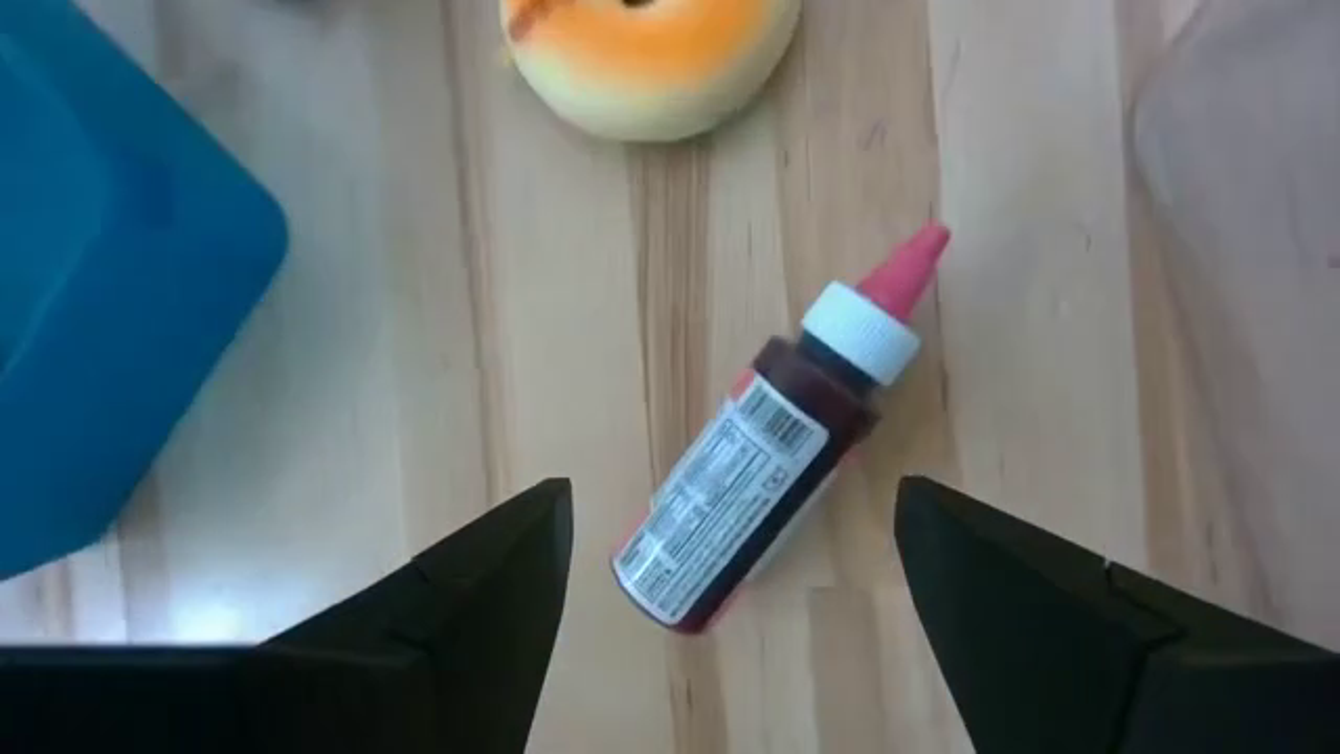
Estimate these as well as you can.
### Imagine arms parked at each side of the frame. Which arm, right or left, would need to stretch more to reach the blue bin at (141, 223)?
right

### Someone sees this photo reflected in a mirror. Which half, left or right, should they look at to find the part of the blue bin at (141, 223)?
right

